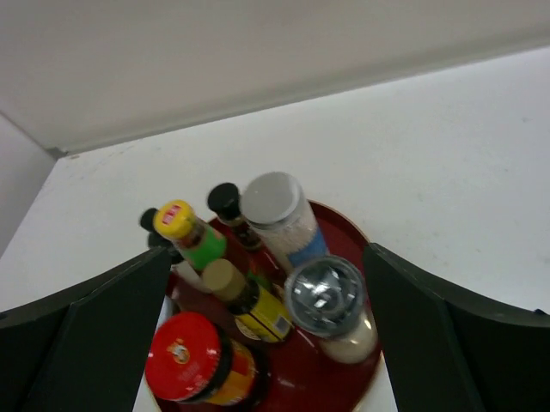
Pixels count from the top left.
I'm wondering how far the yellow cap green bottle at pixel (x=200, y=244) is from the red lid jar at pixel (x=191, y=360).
9.2 centimetres
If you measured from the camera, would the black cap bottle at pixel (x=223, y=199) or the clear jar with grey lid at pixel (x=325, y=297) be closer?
The clear jar with grey lid
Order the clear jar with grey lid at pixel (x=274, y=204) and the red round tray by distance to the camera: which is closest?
The clear jar with grey lid
